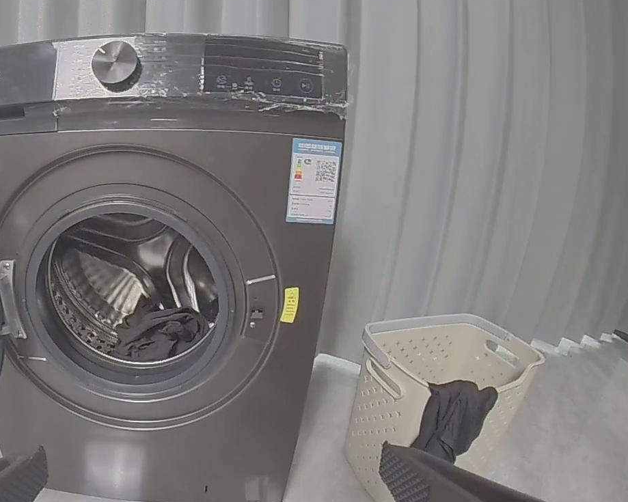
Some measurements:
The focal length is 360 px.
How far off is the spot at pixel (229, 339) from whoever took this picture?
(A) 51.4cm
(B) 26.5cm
A
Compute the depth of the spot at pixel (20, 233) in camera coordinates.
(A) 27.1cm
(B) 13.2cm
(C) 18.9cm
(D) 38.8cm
D
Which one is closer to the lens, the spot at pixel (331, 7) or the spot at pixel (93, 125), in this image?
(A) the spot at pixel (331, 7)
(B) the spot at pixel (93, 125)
B
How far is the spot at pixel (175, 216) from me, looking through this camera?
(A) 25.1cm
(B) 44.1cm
B
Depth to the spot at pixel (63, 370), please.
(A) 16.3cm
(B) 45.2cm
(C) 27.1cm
B
